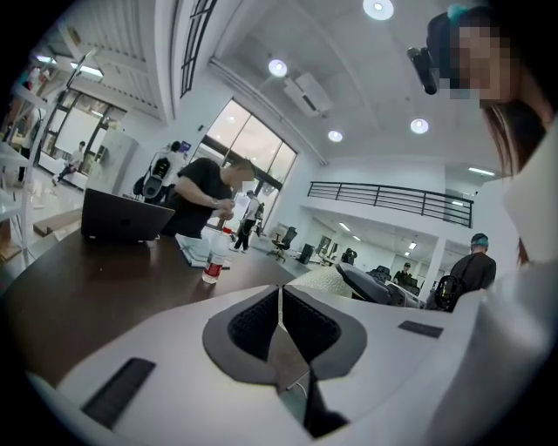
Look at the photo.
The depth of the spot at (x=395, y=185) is 3.38 meters.
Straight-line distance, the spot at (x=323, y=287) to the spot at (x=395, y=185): 5.01 meters.
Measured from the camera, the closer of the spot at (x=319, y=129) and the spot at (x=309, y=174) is the spot at (x=319, y=129).
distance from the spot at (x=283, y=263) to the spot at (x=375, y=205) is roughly 3.52 meters
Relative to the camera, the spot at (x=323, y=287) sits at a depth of 0.15 meters.
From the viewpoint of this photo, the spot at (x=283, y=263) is 4.10 meters away.
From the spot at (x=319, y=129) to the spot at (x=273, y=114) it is 1.85 meters.
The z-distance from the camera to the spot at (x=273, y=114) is 3.93 meters.
